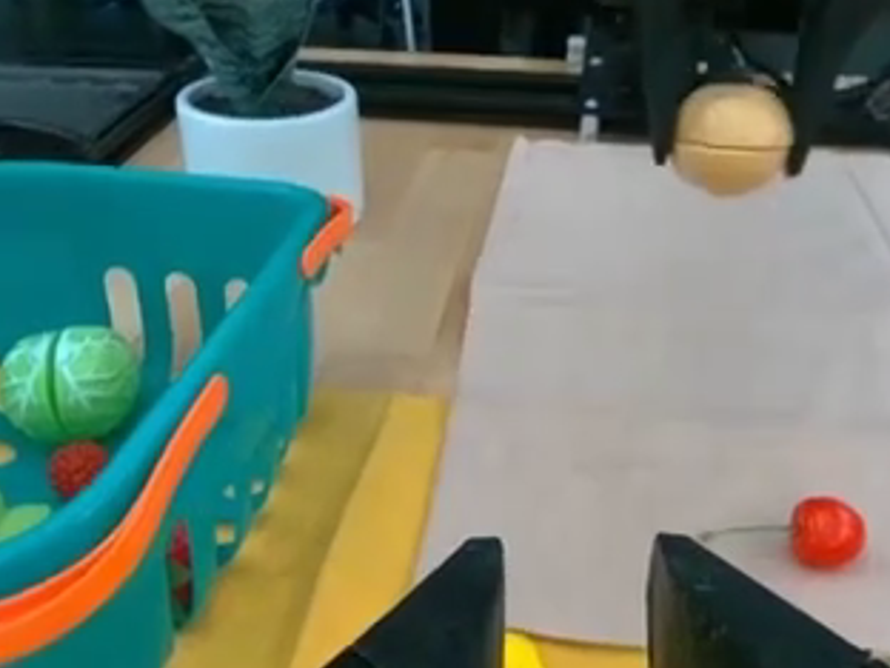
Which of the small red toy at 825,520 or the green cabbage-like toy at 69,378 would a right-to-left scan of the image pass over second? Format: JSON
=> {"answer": "the green cabbage-like toy"}
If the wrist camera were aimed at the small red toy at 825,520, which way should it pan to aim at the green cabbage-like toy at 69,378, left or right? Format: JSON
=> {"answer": "left"}
